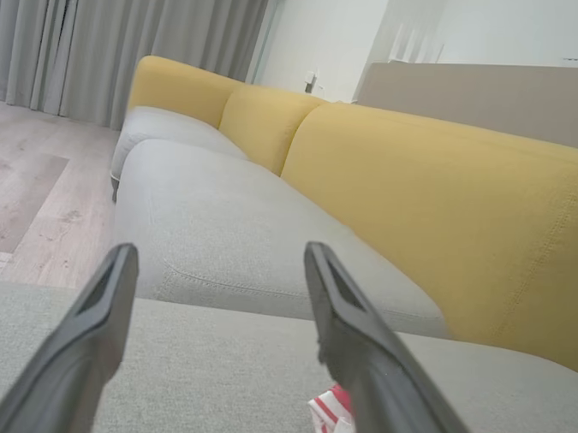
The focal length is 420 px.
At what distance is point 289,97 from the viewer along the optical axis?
1912 millimetres

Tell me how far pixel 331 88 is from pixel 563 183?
1.56 m

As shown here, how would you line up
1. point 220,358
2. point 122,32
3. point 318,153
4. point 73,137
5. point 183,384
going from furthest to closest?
1. point 122,32
2. point 73,137
3. point 318,153
4. point 220,358
5. point 183,384

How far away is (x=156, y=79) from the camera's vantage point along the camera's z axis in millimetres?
2595

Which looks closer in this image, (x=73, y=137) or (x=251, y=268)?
(x=251, y=268)

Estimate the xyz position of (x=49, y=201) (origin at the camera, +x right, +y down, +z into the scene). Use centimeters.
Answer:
(-89.6, -5.8, 145.5)

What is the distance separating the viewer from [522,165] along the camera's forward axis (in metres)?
0.83

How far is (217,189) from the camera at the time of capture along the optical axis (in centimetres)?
95.2

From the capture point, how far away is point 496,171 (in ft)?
2.83

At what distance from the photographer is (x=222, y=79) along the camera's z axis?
9.041 feet

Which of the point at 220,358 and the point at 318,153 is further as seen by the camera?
the point at 318,153

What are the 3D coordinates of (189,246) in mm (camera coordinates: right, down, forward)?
(-154, 46, 639)

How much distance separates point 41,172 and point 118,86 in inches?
68.77

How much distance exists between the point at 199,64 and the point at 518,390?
3419mm

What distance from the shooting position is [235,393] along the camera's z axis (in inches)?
12.23

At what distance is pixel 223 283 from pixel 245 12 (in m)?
3.36

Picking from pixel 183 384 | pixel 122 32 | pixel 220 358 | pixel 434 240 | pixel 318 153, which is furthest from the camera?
pixel 122 32

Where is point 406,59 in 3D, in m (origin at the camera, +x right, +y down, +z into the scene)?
(0.516, -0.704, 1.989)

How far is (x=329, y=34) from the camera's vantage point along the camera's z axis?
233.3 cm

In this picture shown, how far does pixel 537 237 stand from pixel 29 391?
83.8cm

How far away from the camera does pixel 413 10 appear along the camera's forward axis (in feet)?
6.32

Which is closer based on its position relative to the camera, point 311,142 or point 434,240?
point 434,240

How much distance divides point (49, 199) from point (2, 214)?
0.25m
